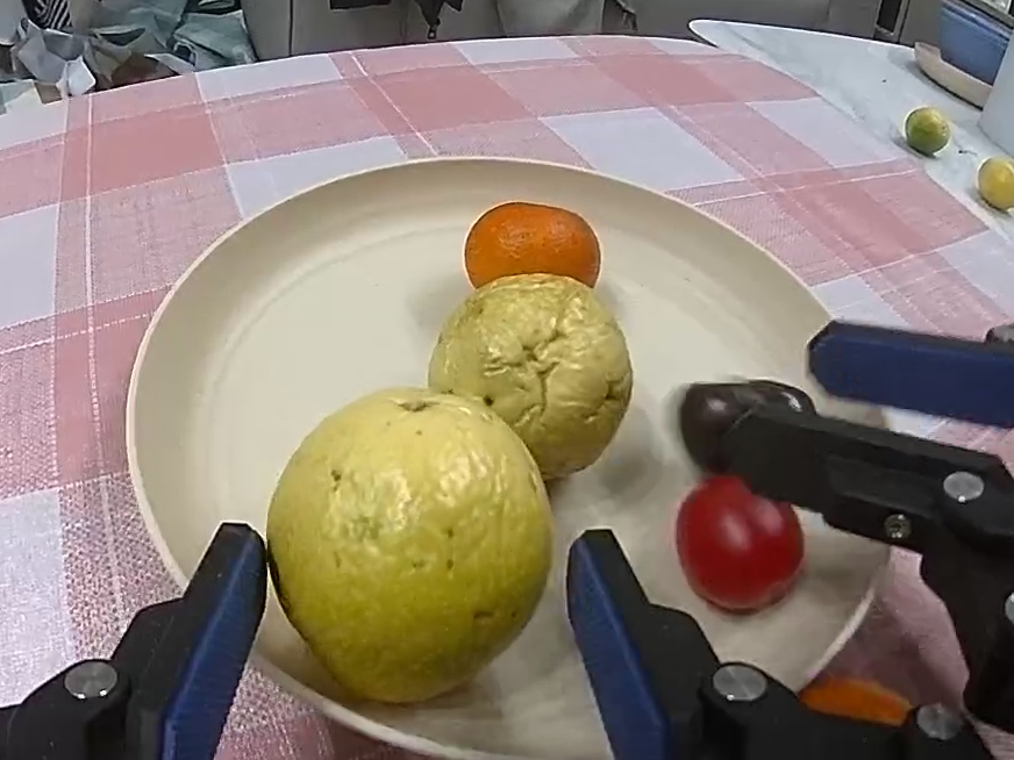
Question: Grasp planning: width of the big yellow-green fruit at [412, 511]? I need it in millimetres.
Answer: 47 millimetres

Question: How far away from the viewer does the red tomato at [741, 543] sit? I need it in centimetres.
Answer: 13.4 centimetres

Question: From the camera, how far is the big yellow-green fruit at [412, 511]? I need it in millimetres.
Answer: 103 millimetres

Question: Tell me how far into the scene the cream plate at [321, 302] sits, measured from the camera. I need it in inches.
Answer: 8.4 inches

